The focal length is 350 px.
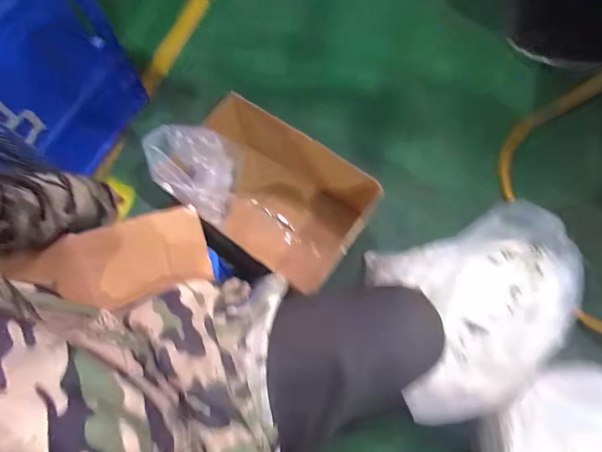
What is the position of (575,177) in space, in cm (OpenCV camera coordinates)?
(97.2, -17.0, 120.8)

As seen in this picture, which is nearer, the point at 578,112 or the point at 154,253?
the point at 154,253

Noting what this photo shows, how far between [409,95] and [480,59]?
23.2 cm

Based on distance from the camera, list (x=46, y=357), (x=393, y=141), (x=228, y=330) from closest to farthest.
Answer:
(x=46, y=357) < (x=228, y=330) < (x=393, y=141)

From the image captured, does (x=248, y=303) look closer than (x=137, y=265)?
Yes

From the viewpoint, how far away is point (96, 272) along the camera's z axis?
57.5 centimetres

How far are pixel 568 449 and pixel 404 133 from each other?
1.015 metres

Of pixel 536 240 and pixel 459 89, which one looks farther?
pixel 459 89

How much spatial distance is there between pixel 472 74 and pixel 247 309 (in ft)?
3.497

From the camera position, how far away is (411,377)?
0.395m

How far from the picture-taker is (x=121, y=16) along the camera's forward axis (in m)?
1.512

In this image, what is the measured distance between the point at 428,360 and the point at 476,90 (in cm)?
101.8

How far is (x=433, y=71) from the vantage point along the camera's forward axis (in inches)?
44.29

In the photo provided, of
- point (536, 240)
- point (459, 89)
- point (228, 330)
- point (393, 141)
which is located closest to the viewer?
point (228, 330)

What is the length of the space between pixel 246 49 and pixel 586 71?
101.7 cm

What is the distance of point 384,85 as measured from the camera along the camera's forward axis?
3.818 ft

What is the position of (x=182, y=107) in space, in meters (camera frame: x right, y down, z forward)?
(-0.404, -0.406, 1.198)

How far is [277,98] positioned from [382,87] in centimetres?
36.5

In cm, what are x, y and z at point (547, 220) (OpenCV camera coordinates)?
(39.1, -0.8, 54.1)

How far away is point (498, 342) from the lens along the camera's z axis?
602 millimetres

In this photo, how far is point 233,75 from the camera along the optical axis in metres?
1.162

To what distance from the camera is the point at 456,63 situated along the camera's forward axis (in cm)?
107.8

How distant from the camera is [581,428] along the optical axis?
21.34 inches
